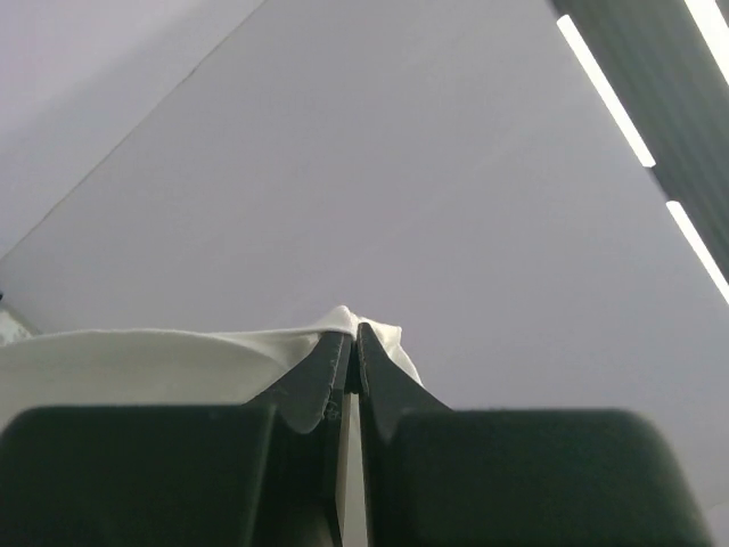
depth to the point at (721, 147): 212cm
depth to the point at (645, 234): 73cm
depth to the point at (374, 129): 70cm
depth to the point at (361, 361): 10cm
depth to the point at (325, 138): 70cm
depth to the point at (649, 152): 245cm
